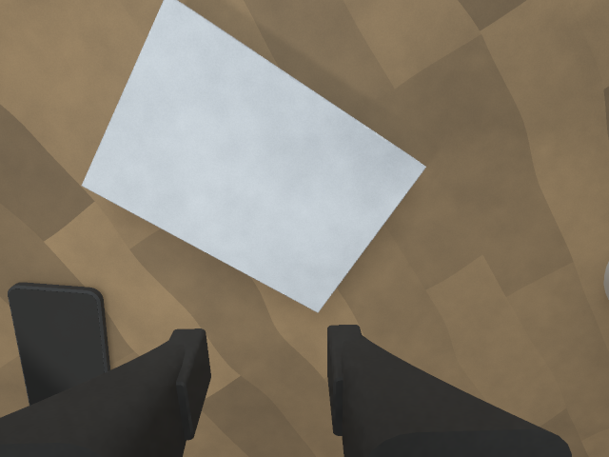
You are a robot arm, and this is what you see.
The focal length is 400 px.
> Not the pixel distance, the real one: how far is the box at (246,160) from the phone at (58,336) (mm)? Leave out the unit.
222
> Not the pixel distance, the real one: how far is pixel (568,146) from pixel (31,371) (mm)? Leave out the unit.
456
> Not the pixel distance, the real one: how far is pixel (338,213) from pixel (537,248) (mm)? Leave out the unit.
167
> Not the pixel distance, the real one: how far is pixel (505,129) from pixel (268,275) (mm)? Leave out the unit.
193
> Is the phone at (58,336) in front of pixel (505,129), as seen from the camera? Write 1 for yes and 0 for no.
0
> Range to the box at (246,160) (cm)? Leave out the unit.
24.7
